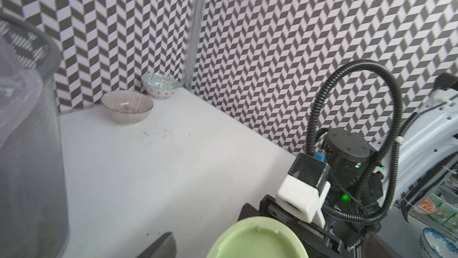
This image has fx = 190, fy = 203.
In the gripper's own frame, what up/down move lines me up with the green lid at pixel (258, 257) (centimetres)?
down: 5.0 cm
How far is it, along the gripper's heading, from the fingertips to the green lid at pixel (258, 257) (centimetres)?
2.0 cm
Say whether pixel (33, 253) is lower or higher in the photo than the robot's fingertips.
lower
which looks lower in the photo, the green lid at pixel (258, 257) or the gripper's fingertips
the green lid at pixel (258, 257)
